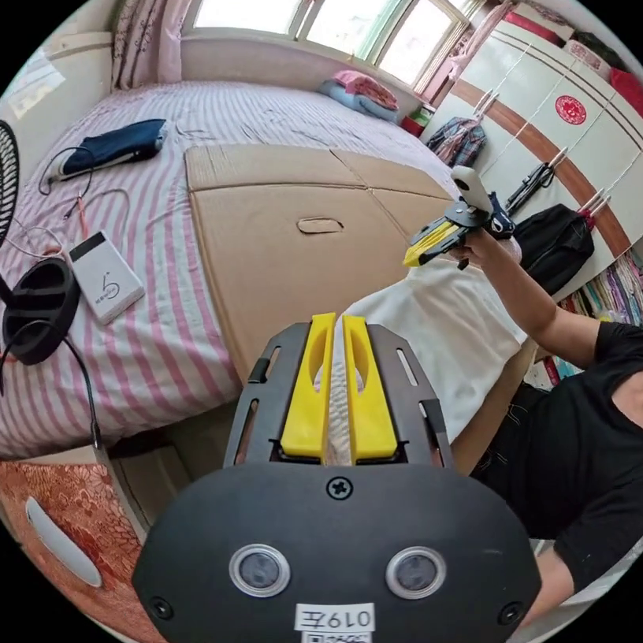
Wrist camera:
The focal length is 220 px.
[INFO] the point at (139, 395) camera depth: 12.5in
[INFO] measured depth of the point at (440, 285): 25.0in
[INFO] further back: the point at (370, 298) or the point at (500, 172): The point at (500, 172)
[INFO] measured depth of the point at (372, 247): 25.1in
